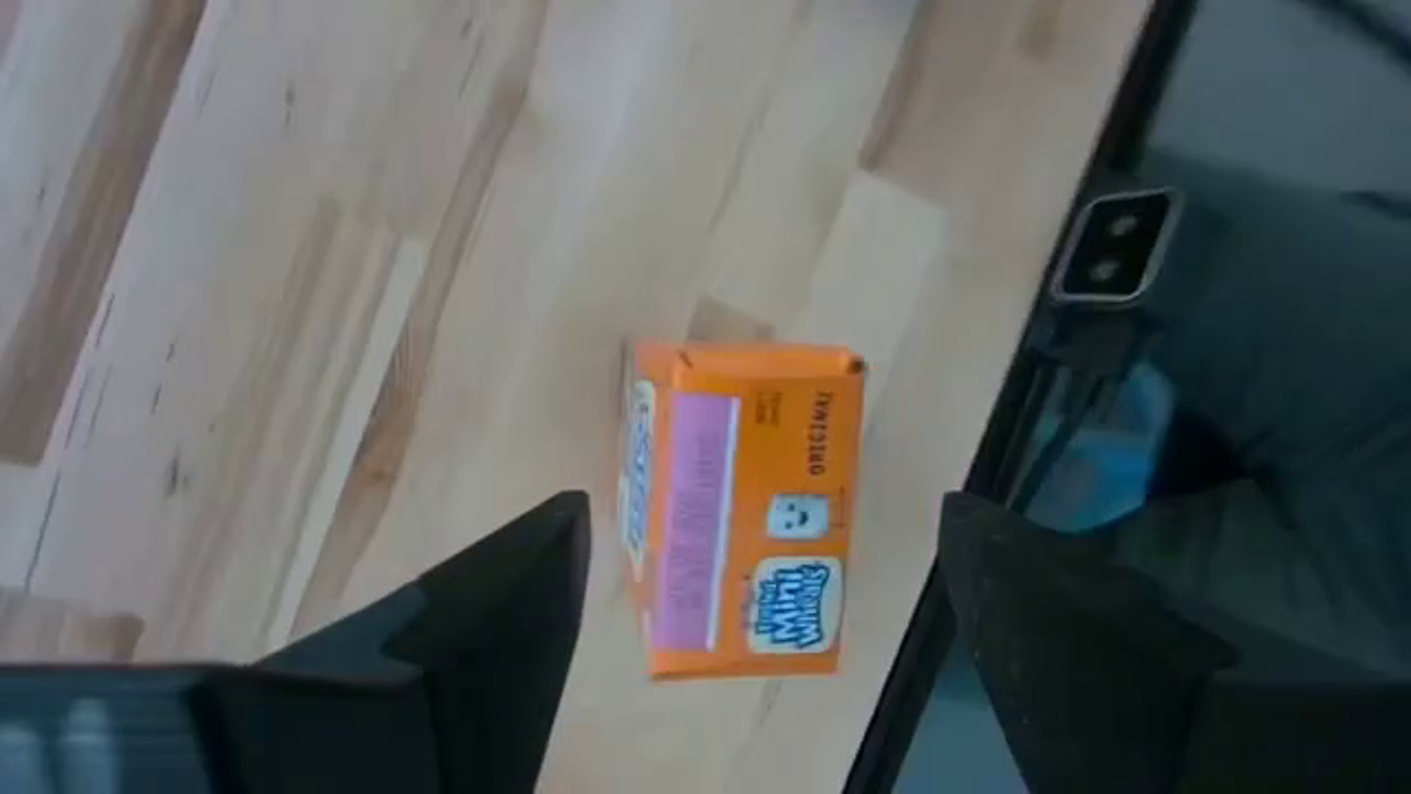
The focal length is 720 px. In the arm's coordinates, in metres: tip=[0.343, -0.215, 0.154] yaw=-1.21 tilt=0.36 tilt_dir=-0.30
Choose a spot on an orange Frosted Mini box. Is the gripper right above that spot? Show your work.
Orange Frosted Mini box: at (741, 428)
Going straight down, the gripper lands at: (716, 484)
Gap right in the picture: about 0.005 m
Gap up in the picture: about 0.011 m
Picture right, in the arm's axes = (cos(yaw), sin(yaw)) = (cos(-1.21), sin(-1.21)) = (0.353, -0.936)
Picture up, in the arm's axes = (-sin(yaw), cos(yaw)) = (0.936, 0.353)
Move = gap right * picture right + gap up * picture up = 0.005 * (0.353, -0.936) + 0.011 * (0.936, 0.353) = (0.012, -0.001) m
New position = tip + move = (0.343, -0.215) + (0.012, -0.001) = (0.355, -0.216) m
Length of the move = sqrt(0.012^2 + (-0.001)^2) = 0.012 m
Lined up (within 0.02 m)? 0.012 < 0.02, so yes
